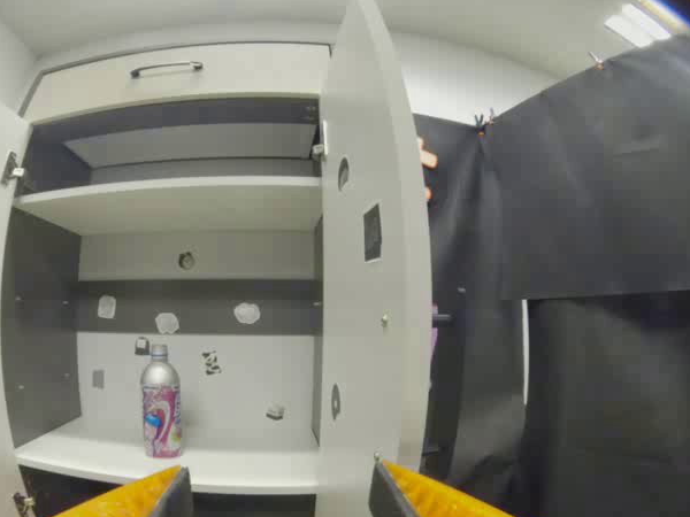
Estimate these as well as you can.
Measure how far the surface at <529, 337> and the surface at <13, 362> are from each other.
123.9 cm

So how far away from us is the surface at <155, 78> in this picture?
46.9 cm

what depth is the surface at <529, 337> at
99.6 cm

